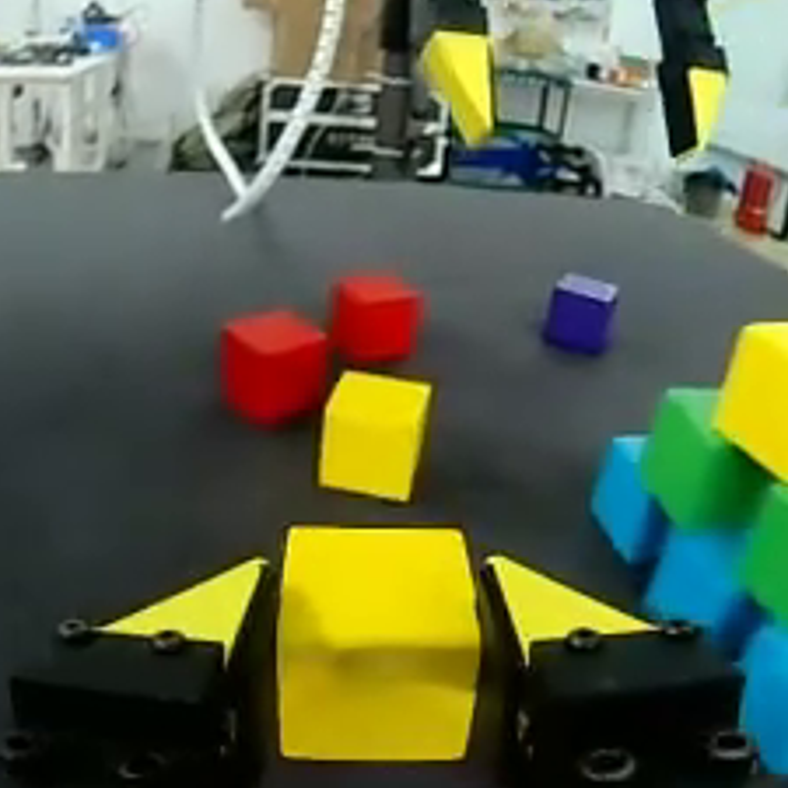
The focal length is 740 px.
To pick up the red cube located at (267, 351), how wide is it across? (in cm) 4.1 centimetres
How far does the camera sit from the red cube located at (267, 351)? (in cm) 26.5 centimetres
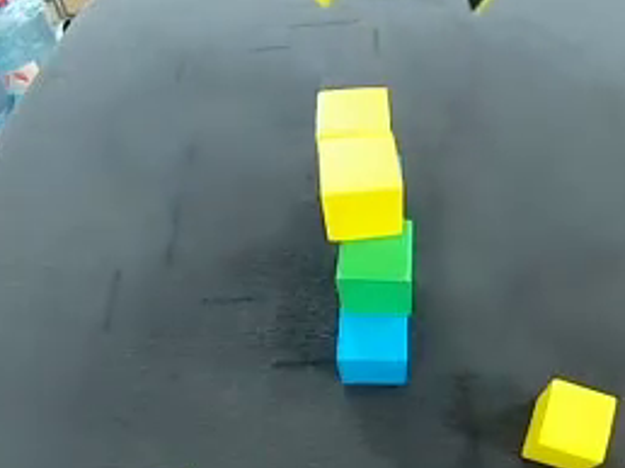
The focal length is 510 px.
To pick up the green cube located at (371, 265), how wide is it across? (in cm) 3.0 centimetres
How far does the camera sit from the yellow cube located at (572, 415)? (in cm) 20.1 centimetres
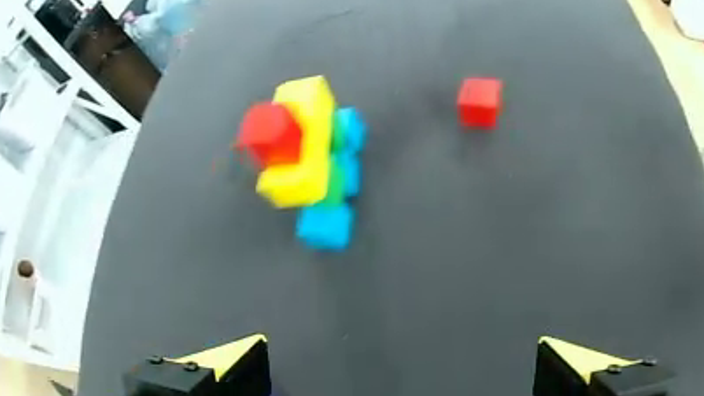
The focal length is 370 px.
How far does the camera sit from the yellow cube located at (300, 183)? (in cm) 22.6 centimetres
